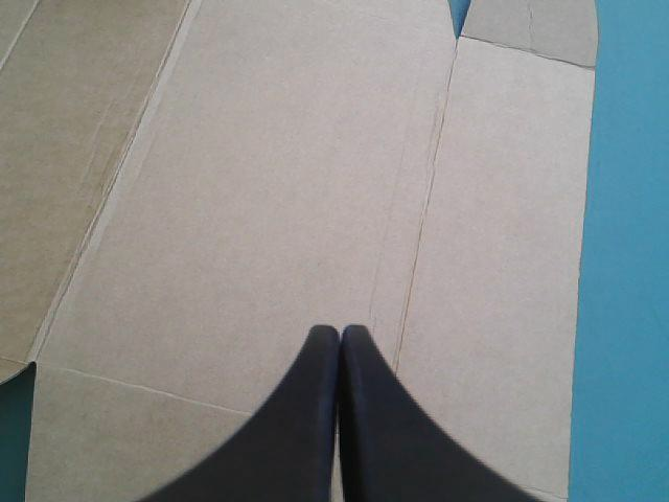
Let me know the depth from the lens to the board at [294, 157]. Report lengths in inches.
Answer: about 12.7 inches
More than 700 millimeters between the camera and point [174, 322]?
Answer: no
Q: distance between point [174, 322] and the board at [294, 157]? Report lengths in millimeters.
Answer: about 121 millimeters
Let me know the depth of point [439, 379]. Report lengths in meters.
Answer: about 0.286 meters
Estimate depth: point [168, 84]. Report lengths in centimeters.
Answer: about 33.2 centimeters
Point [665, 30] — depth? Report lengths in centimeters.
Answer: about 38.6 centimeters
